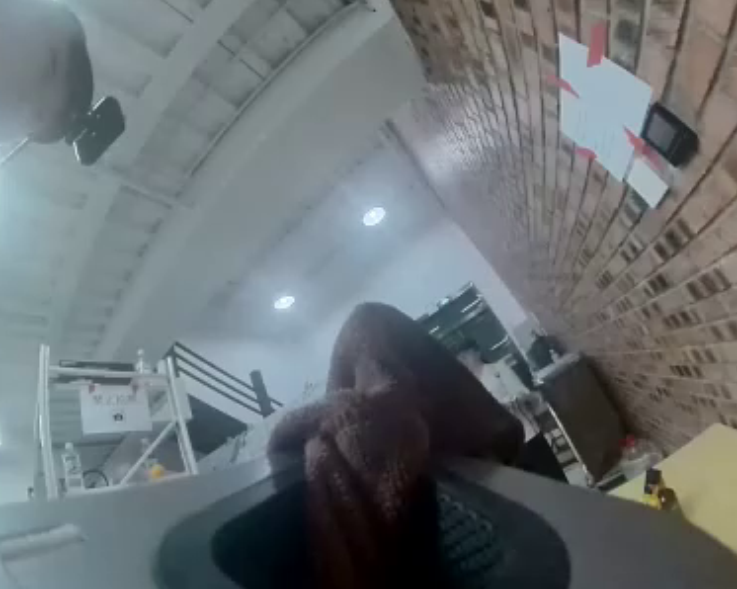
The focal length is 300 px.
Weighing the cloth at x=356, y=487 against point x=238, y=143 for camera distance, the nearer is the cloth at x=356, y=487.
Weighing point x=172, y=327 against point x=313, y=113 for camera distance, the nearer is point x=313, y=113.
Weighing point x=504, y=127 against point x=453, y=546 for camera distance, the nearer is point x=453, y=546.
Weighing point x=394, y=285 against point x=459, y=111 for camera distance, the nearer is point x=459, y=111.
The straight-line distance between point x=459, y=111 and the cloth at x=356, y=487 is 1.53 m.
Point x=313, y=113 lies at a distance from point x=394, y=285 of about 5.47 m.
